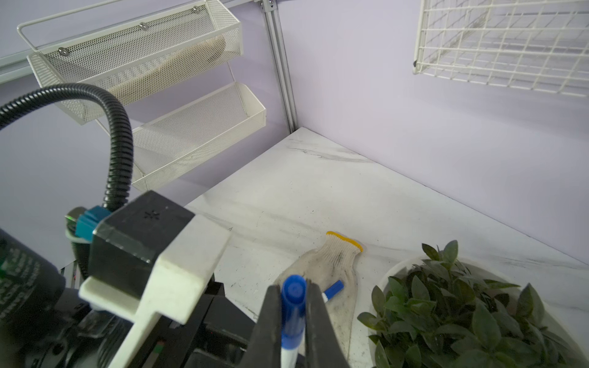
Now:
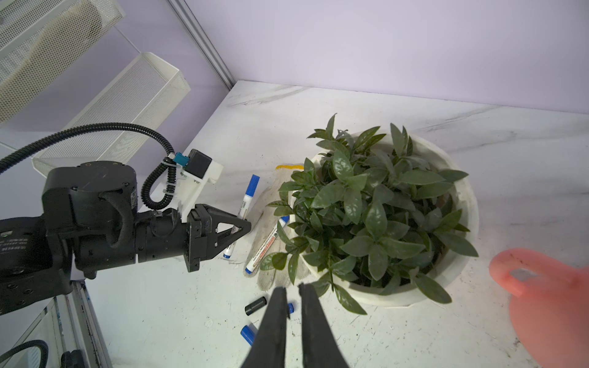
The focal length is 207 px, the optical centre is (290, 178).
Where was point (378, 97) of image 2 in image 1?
[448, 201]
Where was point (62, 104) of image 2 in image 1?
[156, 103]
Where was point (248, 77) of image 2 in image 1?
[312, 127]
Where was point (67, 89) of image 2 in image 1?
[166, 92]
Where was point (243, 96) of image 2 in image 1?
[304, 143]
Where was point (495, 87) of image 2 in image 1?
out of view
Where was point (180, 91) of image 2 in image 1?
[257, 125]
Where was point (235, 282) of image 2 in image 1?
hidden
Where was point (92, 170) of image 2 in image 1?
moved
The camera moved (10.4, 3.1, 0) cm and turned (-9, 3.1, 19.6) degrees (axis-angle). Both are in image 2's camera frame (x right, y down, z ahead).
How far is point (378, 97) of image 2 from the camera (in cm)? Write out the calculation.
In image 1: (448, 201)
Lens distortion: small
Corrected for the turn = (448, 201) rotated by (9, -3.1, -19.6) degrees = (426, 118)
Parallax in x = 426 - 378 = 48 px
Pixels from centre = 426 - 290 = 136 px
Depth = (focal length * move right - pixels from centre * move ahead) / parallax = (207 * 10.4 - 136 * 0) / 48 = (2152.8 - 0) / 48 = 2152.8 / 48 = 44.9 cm
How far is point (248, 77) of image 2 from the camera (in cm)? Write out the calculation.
In image 1: (312, 127)
Lens distortion: small, but non-square pixels can throw off triangulation
Depth: about 68.1 cm
